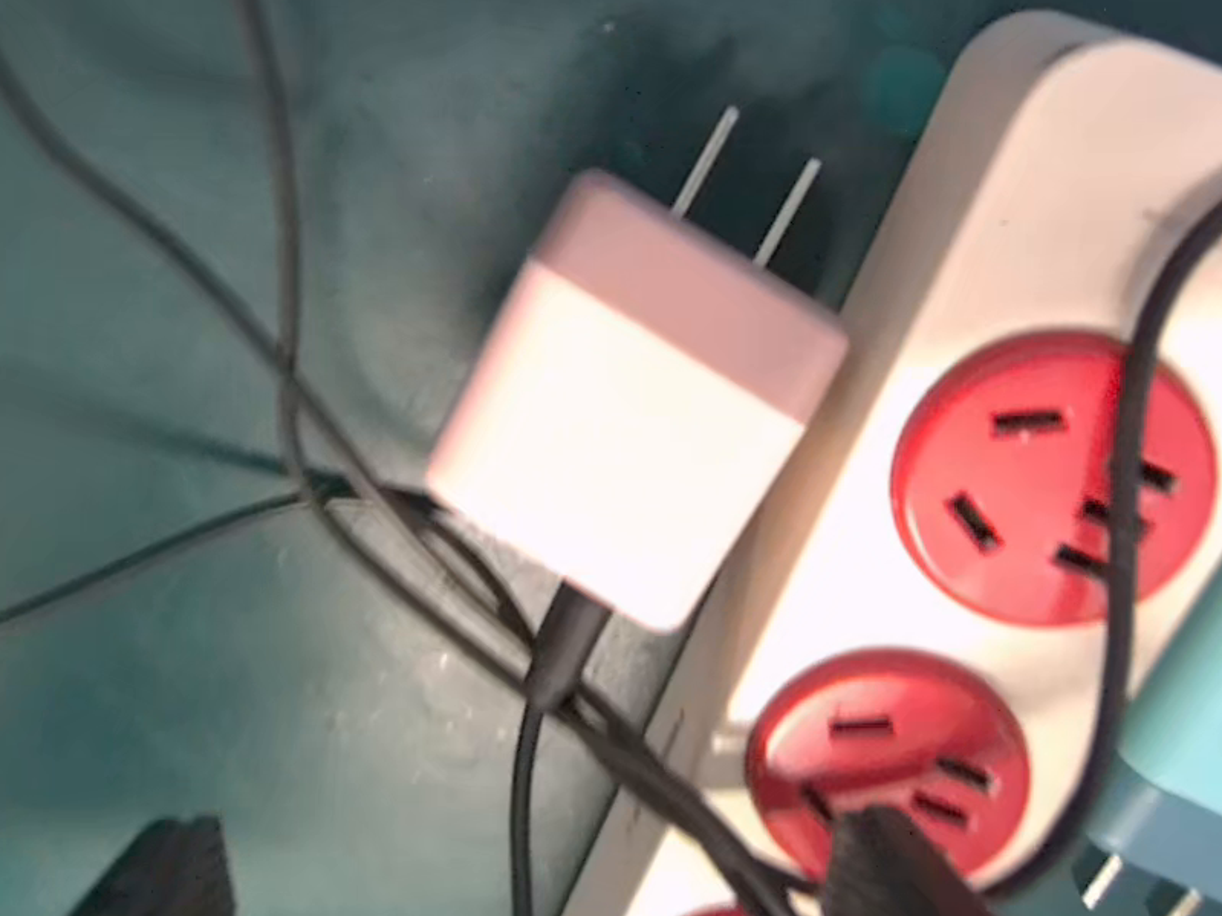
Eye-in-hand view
Tell me the distance from the camera to the pale pink plug adapter at pixel [653, 370].
I'd estimate 12.3 cm.

Ignore everything else; how wide is the pale pink plug adapter at pixel [653, 370]?
3.8 cm or so.

